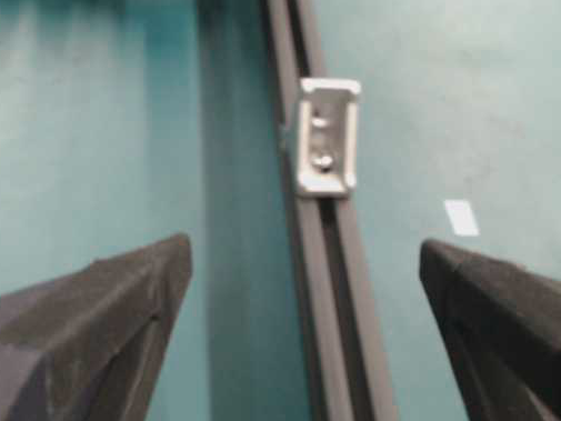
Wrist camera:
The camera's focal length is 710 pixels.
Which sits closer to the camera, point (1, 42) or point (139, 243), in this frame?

point (139, 243)

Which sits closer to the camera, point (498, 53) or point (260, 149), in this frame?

point (260, 149)

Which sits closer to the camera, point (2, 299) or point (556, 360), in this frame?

point (556, 360)

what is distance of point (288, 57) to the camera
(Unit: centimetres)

28.3 cm

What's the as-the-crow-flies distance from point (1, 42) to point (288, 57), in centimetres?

12.9 cm

